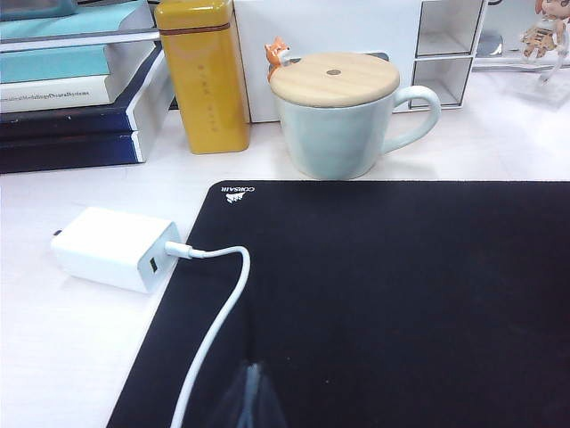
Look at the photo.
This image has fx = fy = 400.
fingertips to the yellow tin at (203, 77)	31.3 cm.
